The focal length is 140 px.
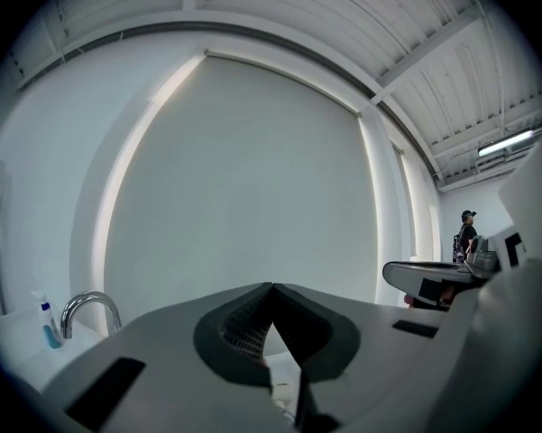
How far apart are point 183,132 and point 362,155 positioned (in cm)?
122.1

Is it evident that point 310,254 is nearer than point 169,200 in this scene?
No

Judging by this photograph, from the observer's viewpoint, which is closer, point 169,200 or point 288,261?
point 169,200

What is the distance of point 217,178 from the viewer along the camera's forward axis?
500 millimetres

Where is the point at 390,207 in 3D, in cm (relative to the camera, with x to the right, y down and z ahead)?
(88.3, -6.9, 81.6)

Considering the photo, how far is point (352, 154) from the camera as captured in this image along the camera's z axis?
86.8 centimetres

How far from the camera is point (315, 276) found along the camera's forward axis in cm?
58.4

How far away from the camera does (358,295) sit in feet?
2.254

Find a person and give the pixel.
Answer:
(467, 231)

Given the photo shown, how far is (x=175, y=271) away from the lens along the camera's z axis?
15.43 inches

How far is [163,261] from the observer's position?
1.259 feet

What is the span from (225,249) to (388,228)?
1.076 meters

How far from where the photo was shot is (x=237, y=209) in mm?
509

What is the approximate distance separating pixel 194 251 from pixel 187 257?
34 millimetres

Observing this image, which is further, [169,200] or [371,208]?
[371,208]

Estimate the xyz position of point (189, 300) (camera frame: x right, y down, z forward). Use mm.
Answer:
(-283, 294, 389)

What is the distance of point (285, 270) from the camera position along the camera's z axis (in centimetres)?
53.7

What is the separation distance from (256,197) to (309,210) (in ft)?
0.854
